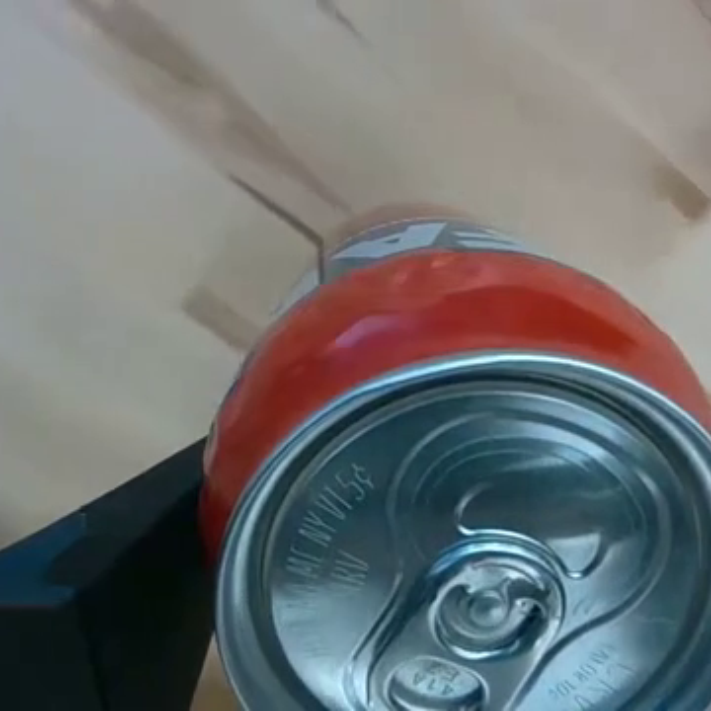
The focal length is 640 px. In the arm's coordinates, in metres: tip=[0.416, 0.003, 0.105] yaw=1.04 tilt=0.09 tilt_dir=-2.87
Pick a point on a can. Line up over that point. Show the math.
Can: at (474, 492)
Going straight down, the gripper lands at: (452, 465)
Gap right in the image ≈ 0.001 m
Gap up in the image ≈ 0.014 m (as if seen from straight overhead; perspective puts the point's pixel below the landing spot)
Image right, in the arm's axes = (cos(yaw), sin(yaw)) = (cos(1.04), sin(1.04)) = (0.506, 0.862)
Image up, in the arm's axes = (-sin(yaw), cos(yaw)) = (-0.862, 0.506)
Move = gap right × image right + gap up × image up = 0.001 × (0.506, 0.862) + 0.014 × (-0.862, 0.506) = (-0.012, 0.008) m
Goal = tip + move = (0.416, 0.003) + (-0.012, 0.008) = (0.404, 0.011) m
Distance to move = √((-0.012)² + 0.008²) = 0.014 m
Lined up to begin with (within 0.02 m)? 0.014 < 0.02, so yes
